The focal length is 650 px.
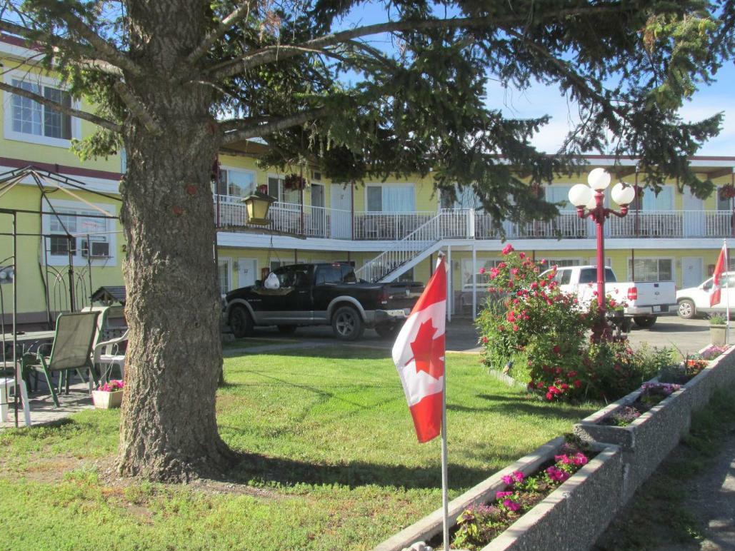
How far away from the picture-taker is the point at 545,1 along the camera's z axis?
218 inches

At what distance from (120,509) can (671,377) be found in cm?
681

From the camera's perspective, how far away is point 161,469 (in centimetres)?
500

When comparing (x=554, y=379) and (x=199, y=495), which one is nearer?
(x=199, y=495)

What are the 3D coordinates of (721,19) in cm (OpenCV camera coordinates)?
(323, -234, 583)

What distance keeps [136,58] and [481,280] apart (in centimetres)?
2282

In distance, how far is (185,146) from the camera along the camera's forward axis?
17.0 feet

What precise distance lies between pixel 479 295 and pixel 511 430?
19.3 metres

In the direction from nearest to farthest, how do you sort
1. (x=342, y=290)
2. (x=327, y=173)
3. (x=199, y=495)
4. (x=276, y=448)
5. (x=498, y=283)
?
(x=199, y=495), (x=276, y=448), (x=327, y=173), (x=498, y=283), (x=342, y=290)

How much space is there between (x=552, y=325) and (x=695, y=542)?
4744 millimetres

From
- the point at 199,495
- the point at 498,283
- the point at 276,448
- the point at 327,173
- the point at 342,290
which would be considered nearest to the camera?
the point at 199,495

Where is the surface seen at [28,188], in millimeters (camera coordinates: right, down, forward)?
(-6809, -1762, 13323)

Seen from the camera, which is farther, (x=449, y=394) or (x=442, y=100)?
(x=449, y=394)

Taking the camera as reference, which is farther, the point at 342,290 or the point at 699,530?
the point at 342,290

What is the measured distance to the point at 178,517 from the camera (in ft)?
14.2

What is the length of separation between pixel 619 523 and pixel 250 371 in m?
6.80

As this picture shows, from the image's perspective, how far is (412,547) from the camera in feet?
10.4

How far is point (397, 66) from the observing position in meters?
5.37

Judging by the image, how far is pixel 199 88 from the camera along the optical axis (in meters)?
5.37

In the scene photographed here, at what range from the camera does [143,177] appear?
16.8 feet

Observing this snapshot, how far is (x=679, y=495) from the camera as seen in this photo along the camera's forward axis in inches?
212

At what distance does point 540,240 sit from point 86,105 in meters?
17.3

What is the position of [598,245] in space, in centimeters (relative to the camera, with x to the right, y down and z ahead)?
(365, -47, 1014)
